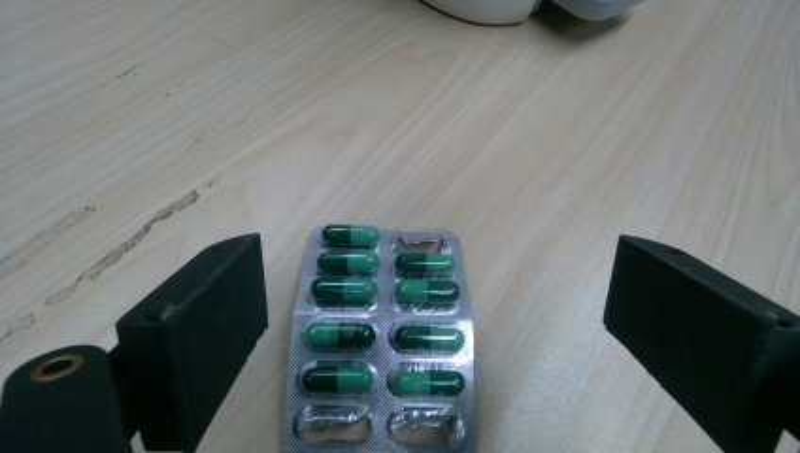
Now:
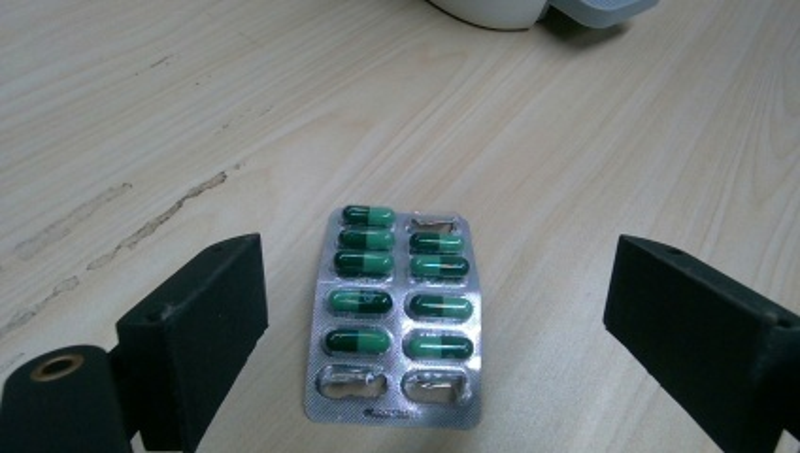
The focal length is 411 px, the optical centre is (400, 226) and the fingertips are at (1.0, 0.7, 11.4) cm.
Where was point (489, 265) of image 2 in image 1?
[482, 284]
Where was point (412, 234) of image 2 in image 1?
[398, 255]
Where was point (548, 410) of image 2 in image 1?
[549, 447]
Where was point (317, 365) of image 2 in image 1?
[295, 406]
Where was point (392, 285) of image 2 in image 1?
[376, 314]
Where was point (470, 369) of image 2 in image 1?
[462, 405]
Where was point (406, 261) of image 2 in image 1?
[391, 286]
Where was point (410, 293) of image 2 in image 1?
[395, 323]
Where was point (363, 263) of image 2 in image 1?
[343, 291]
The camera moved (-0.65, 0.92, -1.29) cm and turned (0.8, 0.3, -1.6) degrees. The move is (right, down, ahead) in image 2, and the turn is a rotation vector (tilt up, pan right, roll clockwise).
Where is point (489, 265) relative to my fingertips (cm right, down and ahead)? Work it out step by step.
In image 1: (482, 284)
Lens distortion: small
With the camera's turn undone = (482, 284) rotated by (-0.8, -0.3, 1.6) degrees = (478, 292)
Shift in y = 292 - 265 = 27 px
Pixels from centre = 292 - 226 = 66 px
Depth = (focal length · move down - pixels from centre · move ahead) / shift = (411 · 0.92 - 66 · (-1.29)) / 27 = (378.12 - (-85.14)) / 27 = 463.26 / 27 = 17.2 cm
Right of the camera = (x - centre x) · depth / focal length = (489 - 400) · 17.2 / 411 = 3.7 cm
Down from the camera = (y - centre y) · depth / focal length = (265 - 226) · 17.2 / 411 = 1.6 cm
From the fingertips = (right, down, depth) - fingertips = (3.7, 1.6, 17.2) - (1.0, 0.7, 11.4) = (2.7, 0.9, 5.8) cm
Between the fingers? no
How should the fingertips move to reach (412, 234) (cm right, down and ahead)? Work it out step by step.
In image 1: (398, 255)
Lens distortion: small
With the camera's turn undone = (398, 255) rotated by (-0.8, -0.3, 1.6) degrees = (395, 261)
Shift in y = 261 - 234 = 27 px
Pixels from centre = 261 - 226 = 35 px
Depth = (focal length · move down - pixels from centre · move ahead) / shift = (411 · 0.92 - 35 · (-1.29)) / 27 = (378.12 - (-45.15)) / 27 = 423.27 / 27 = 15.7 cm
Right of the camera = (x - centre x) · depth / focal length = (412 - 400) · 15.7 / 411 = 0.5 cm
Down from the camera = (y - centre y) · depth / focal length = (234 - 226) · 15.7 / 411 = 0.3 cm
From the fingertips = (right, down, depth) - fingertips = (0.5, 0.3, 15.7) - (1.0, 0.7, 11.4) = (-0.5, -0.4, 4.3) cm
Between the fingers? no
